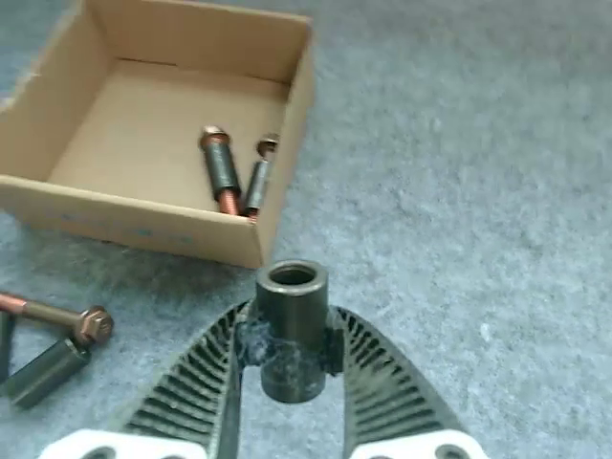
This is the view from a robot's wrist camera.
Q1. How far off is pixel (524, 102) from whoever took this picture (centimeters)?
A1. 30.3 centimeters or so.

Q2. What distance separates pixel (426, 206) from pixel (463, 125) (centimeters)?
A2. They're about 7.2 centimeters apart.

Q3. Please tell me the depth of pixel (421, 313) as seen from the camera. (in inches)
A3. I'd say 9.1 inches.

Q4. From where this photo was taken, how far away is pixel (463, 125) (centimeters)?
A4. Depth: 29.4 centimeters.

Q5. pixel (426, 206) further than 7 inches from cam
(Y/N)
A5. Y

